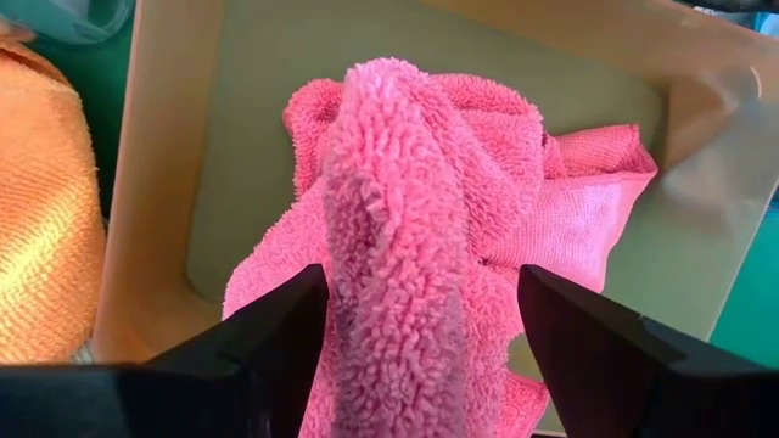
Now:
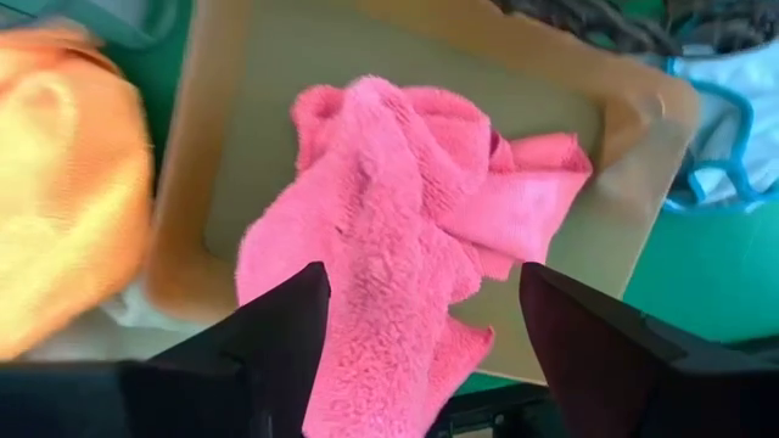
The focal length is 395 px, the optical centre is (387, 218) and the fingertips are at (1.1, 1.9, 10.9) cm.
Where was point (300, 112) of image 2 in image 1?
[294, 116]
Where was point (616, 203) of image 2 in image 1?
[693, 211]
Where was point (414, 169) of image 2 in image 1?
[451, 183]
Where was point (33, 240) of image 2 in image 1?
out of view
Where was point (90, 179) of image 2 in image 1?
[13, 216]
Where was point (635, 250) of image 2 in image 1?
[728, 272]
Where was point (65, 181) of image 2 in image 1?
out of view
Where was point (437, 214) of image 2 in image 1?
[485, 244]
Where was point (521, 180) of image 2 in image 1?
[578, 187]
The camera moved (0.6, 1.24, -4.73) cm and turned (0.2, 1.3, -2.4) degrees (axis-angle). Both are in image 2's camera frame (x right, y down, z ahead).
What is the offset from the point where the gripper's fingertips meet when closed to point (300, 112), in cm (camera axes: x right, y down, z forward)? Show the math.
Same point in image 1: (294, 116)
Lens distortion: small, but the shift is too small to rely on once the turn is undone
Estimated depth ≈ 22.4 cm
Right of the camera = (x - centre x) × depth / focal length = (300 - 387) × 22.4 / 395 = -4.9 cm
Down from the camera = (y - centre y) × depth / focal length = (112 - 218) × 22.4 / 395 = -6.0 cm
Offset = (right, down, depth) - fingertips = (-4.9, -6.0, 22.4) - (1.1, 1.9, 10.9) = (-6.0, -7.9, 11.5) cm
Between the fingers? no
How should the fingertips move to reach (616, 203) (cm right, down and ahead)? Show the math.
Same point in image 1: (693, 211)
Lens distortion: small
Corrected for the turn = (693, 211) rotated by (-0.2, -1.3, 2.4) degrees = (679, 225)
Parallax in x = 679 - 616 = 63 px
Pixels from centre = 679 - 387 = 292 px
Depth = (focal length × move right - pixels from centre × move ahead) / parallax = (395 × 0.6 - 292 × (-4.73)) / 63 = (237 - (-1381.16)) / 63 = 1618.16 / 63 = 25.7 cm
Right of the camera = (x - centre x) × depth / focal length = (616 - 387) × 25.7 / 395 = 14.9 cm
Down from the camera = (y - centre y) × depth / focal length = (203 - 218) × 25.7 / 395 = -1.0 cm
Offset = (right, down, depth) - fingertips = (14.9, -1.0, 25.7) - (1.1, 1.9, 10.9) = (13.8, -2.9, 14.8) cm
Between the fingers? no
